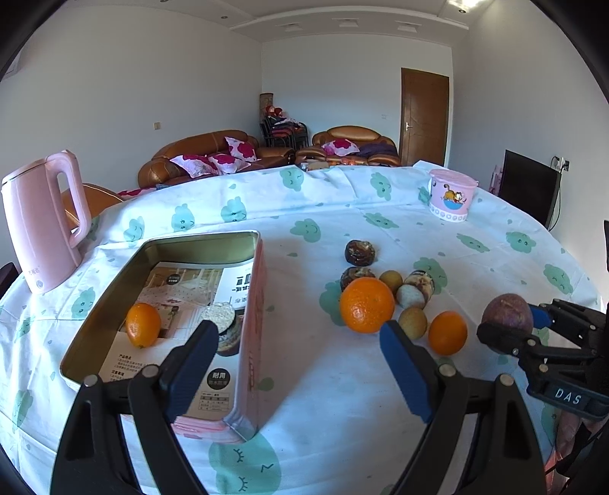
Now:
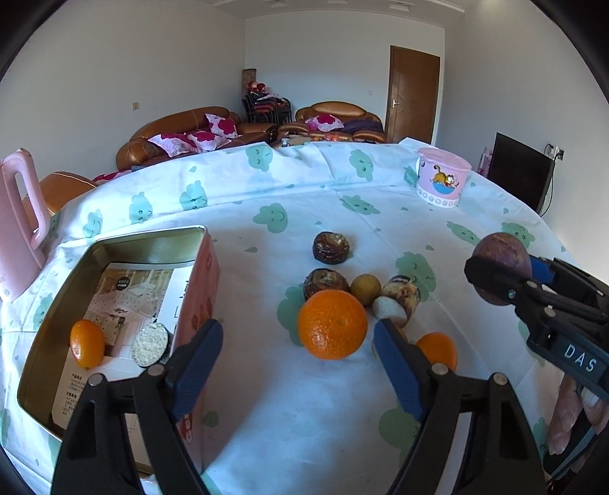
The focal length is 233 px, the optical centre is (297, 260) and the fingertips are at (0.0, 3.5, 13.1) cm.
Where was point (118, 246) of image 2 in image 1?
[170, 247]
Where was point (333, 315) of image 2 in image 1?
[369, 293]
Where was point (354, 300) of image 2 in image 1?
[384, 284]
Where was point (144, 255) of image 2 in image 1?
[195, 256]
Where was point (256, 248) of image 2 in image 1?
[296, 253]
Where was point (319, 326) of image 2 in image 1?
[359, 302]
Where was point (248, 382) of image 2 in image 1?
[298, 353]
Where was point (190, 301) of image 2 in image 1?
[254, 288]
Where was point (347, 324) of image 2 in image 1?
[380, 301]
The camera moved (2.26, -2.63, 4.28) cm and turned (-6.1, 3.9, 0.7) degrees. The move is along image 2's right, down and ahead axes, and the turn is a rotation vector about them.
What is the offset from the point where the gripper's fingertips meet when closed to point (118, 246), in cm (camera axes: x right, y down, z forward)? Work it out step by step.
In image 1: (170, 247)
Lens distortion: too large to triangulate
Depth ≈ 19.9 cm
Right of the camera ≈ -19.7 cm
Down from the camera ≈ -1.5 cm
From the fingertips = (right, down, depth) − fingertips = (-19.7, -1.5, 19.9) − (0.0, 3.5, 13.1) = (-19.7, -5.0, 6.8) cm
Between the fingers? no
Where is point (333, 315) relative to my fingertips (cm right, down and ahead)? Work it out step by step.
In image 1: (369, 293)
Lens distortion: small
With the camera's turn undone = (369, 293) rotated by (6.1, -3.9, -0.7) degrees = (352, 267)
Disparity in y = 267 − 315 = -48 px
Pixels from centre = 267 − 260 = 7 px
Depth = (focal length × move down − pixels from centre × move ahead) / disparity = (233 × (-2.63) − 7 × 4.28) / (-48) = (-612.79 − 29.96) / (-48) = -642.75 / (-48) = 13.4 cm
Right of the camera = (x − centre x) × depth / focal length = (333 − 297) × 13.4 / 233 = 2.1 cm
Down from the camera = (y − centre y) × depth / focal length = (315 − 260) × 13.4 / 233 = 3.2 cm
From the fingertips = (right, down, depth) − fingertips = (2.1, 3.2, 13.4) − (0.0, 3.5, 13.1) = (2.1, -0.3, 0.3) cm
Between the fingers? maybe
